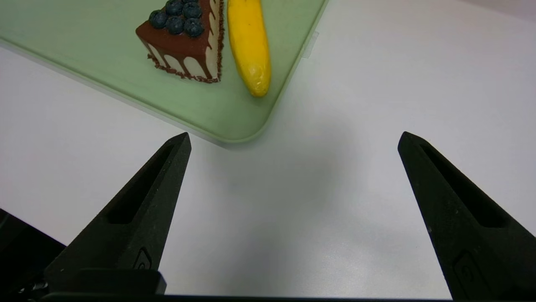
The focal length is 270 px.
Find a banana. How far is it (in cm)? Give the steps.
Pixel: (249, 46)
Edge pixels: (232, 51), (268, 44)
Apparent size = sqrt((268 - 232)**2 + (51 - 44)**2) = 37 px
Physical size ~ 3.2 cm
Depth = focal length * physical size / apparent size = 270 * 3.2 / 37 = 23.4 cm
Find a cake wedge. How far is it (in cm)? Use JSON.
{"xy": [184, 42], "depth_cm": 22.5}
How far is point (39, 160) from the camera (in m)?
0.262
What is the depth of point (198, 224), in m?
0.238
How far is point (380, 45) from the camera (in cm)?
26.2
